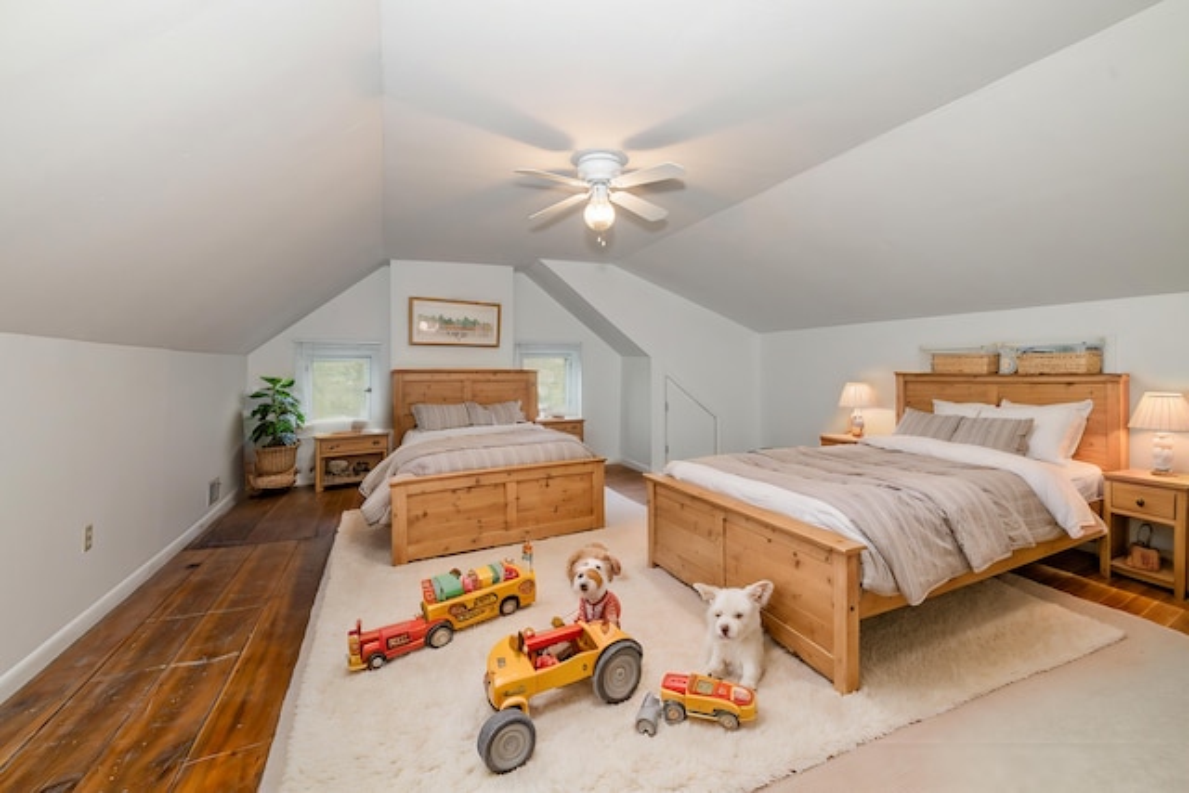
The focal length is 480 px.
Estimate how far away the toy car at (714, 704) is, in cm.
168.0
